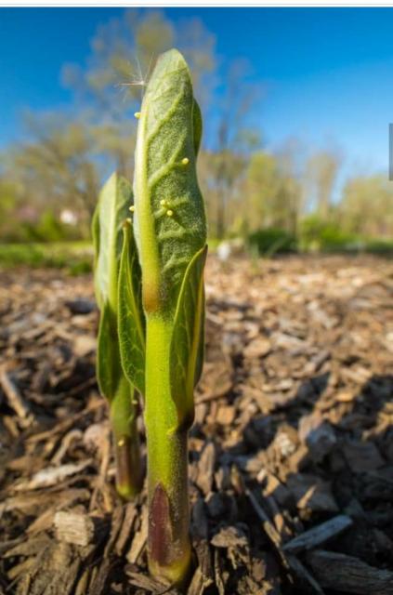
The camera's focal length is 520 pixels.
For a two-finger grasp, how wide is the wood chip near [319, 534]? 0.7 cm.
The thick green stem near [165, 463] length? 7.9 cm.
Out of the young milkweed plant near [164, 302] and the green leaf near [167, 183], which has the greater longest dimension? The young milkweed plant.
